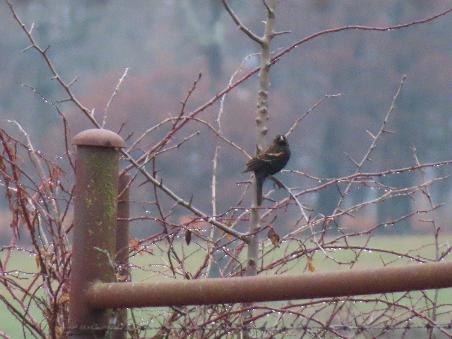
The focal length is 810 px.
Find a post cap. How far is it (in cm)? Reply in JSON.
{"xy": [99, 138], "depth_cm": 226.6}
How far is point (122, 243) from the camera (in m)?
2.676
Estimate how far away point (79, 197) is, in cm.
226.2
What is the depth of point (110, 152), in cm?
228.3
